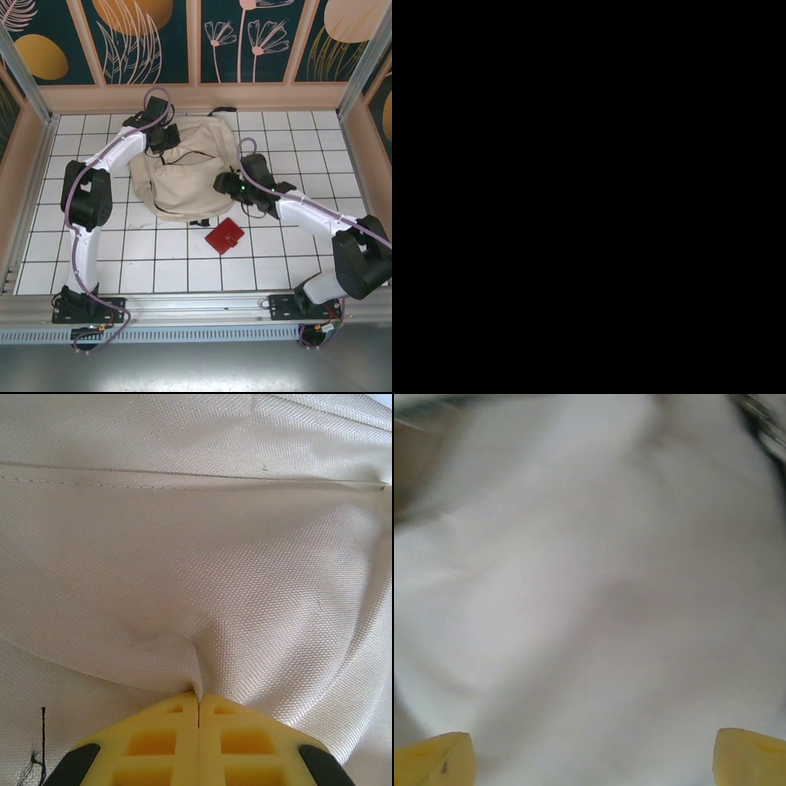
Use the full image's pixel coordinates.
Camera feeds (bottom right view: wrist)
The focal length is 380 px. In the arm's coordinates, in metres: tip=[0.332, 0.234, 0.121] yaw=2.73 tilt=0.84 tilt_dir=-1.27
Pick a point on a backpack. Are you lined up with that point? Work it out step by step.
Backpack: pixel (595, 615)
Going straight down, the gripper lands at: (715, 710)
Offset right in the picture ≈ -0.054 m
Offset up in the picture ≈ 0.044 m
Picture right, in the arm's axes = (cos(yaw), sin(yaw)) = (cos(2.73), sin(2.73)) = (-0.916, 0.400)
Picture up, in the arm's axes = (-sin(yaw), cos(yaw)) = (-0.400, -0.916)
Move = offset right × picture right + offset up × picture up = -0.054 × (-0.916, 0.400) + 0.044 × (-0.400, -0.916) = (0.032, -0.062) m
Target = tip + move = (0.332, 0.234) + (0.032, -0.062) = (0.364, 0.172) m
Length of the move = √(0.032² + (-0.062)²) = 0.070 m
Lined up (within 0.02 m)? 0.070 ≥ 0.02, so no
